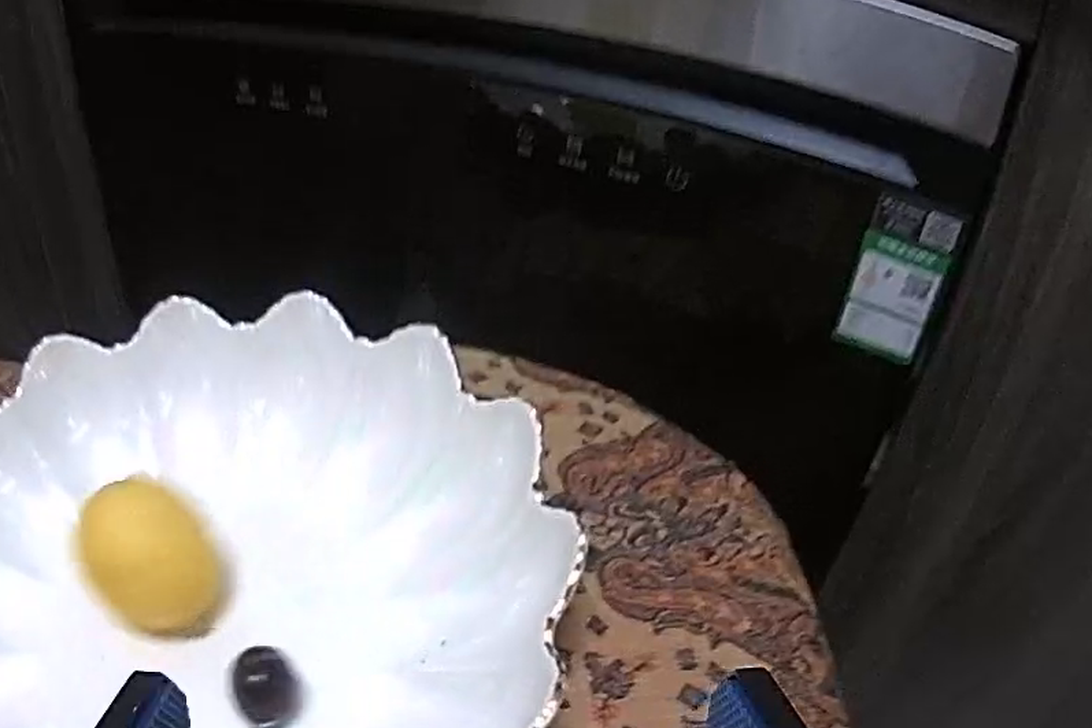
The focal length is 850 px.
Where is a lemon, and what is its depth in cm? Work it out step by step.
Position in the image: (148, 551)
Opposite edges: (102, 486), (199, 631)
Apparent span = sqrt((199 - 102)^2 + (631 - 486)^2) = 174 px
True span: about 6.9 cm
Depth = focal length * true span / apparent span = 850 * 6.9 / 174 = 33.7 cm
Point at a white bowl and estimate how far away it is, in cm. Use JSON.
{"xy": [392, 546], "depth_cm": 34.7}
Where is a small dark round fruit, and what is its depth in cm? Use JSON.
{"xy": [263, 682], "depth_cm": 29.8}
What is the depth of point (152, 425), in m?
0.375
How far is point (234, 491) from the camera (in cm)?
37.1
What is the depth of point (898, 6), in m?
0.285
